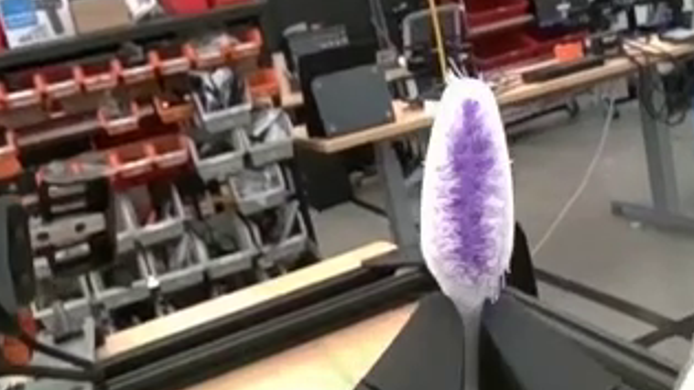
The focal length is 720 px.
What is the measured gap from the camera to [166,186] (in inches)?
84.46

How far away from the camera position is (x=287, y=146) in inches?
84.72

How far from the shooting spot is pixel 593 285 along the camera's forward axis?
2507 mm

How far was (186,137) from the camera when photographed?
212.7cm

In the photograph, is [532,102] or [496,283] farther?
[532,102]

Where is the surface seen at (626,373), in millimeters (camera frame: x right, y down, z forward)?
(157, 100, 385)

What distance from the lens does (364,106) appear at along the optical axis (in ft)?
7.241

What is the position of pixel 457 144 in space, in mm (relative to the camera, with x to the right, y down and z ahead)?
(16, -7, 104)

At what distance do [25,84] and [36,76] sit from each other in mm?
38

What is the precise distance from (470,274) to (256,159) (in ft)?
6.711

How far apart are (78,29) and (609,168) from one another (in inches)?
113.61

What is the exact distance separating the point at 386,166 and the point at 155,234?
861 millimetres

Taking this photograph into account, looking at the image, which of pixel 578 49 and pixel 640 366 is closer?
pixel 640 366

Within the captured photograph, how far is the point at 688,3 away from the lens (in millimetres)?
4802

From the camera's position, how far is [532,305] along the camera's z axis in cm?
48.5

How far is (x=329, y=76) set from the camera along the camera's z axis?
2.176 meters

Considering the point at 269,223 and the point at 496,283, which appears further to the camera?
the point at 269,223
